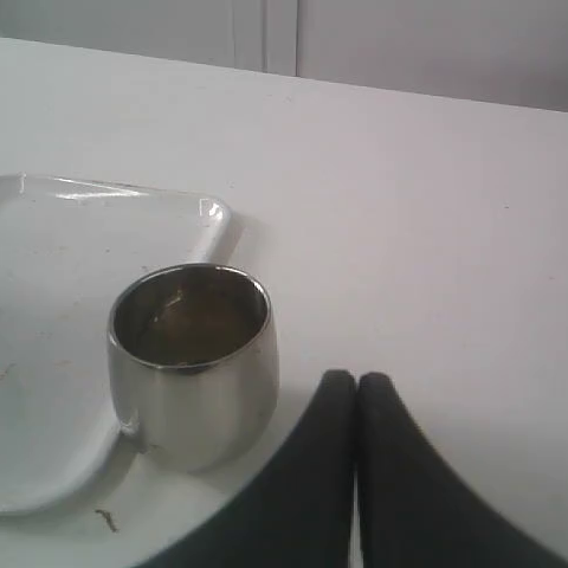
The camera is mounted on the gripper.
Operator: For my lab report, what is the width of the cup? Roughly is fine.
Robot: 3 inches
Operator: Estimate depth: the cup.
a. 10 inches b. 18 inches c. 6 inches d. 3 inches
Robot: a. 10 inches
